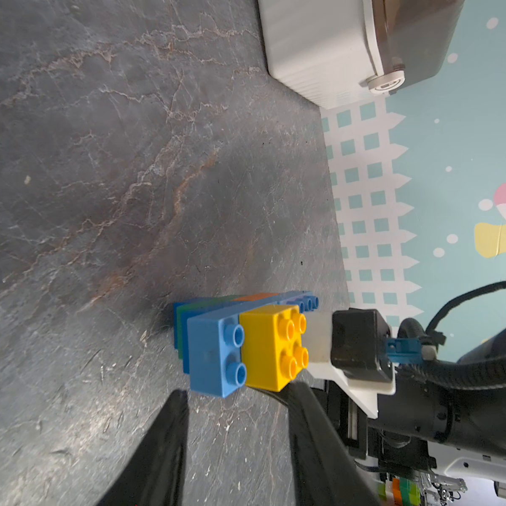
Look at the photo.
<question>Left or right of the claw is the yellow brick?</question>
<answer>right</answer>
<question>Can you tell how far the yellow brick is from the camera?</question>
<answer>approximately 4.9 inches</answer>
